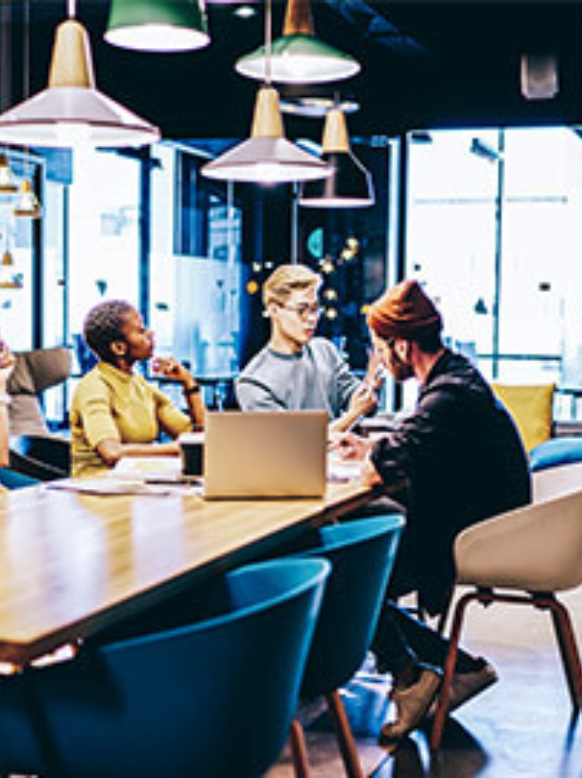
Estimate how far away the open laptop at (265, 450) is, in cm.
323.8
